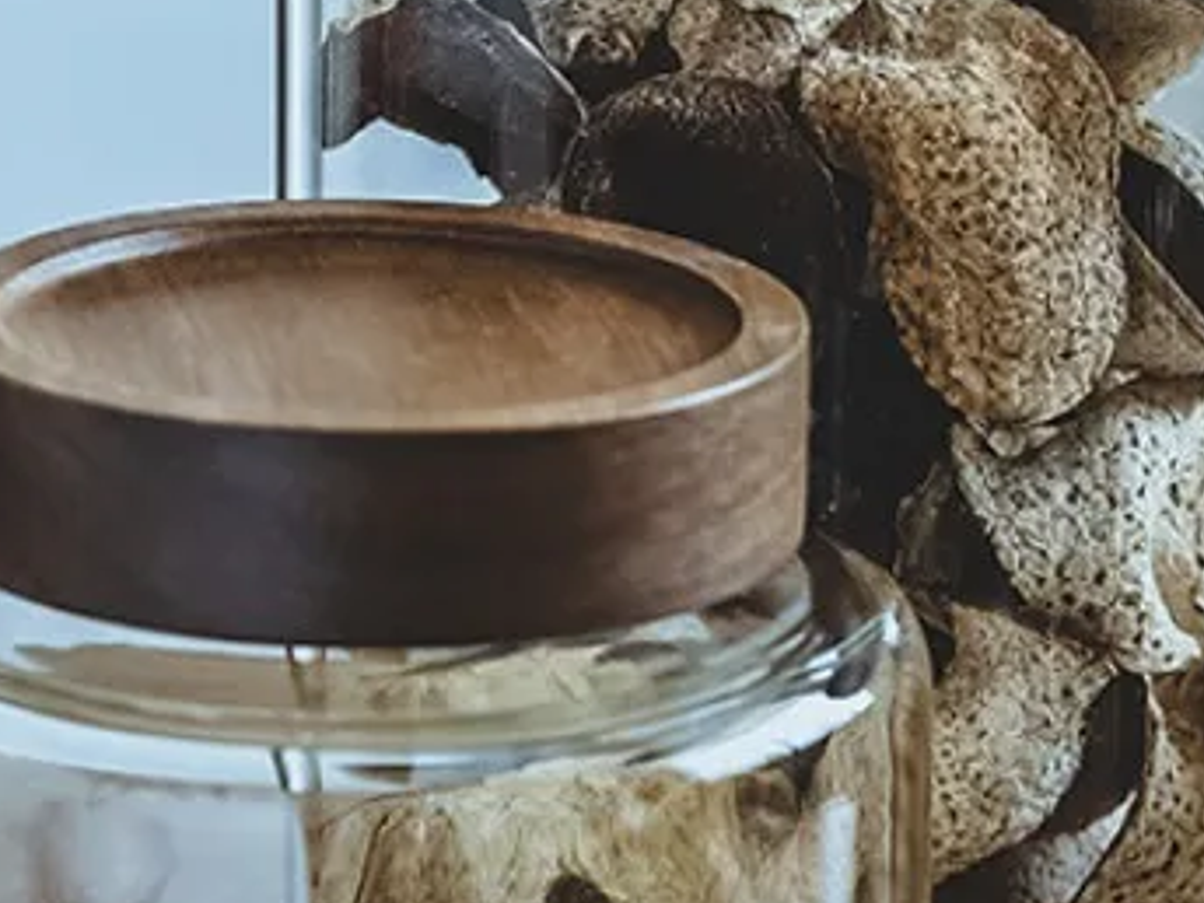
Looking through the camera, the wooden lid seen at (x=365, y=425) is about 70 centimetres away.
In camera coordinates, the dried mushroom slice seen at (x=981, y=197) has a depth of 78 centimetres.
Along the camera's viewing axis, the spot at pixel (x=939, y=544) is 80 centimetres out.
